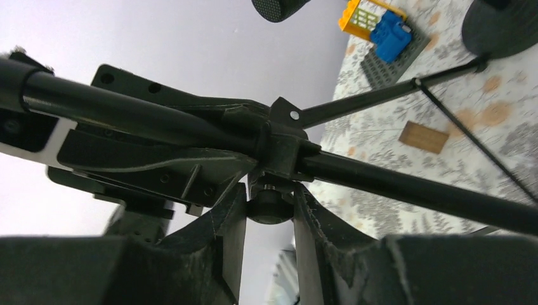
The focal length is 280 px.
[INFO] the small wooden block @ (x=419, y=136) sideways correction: right: 18.9 cm
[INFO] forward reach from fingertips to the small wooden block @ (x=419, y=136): 15.9 cm
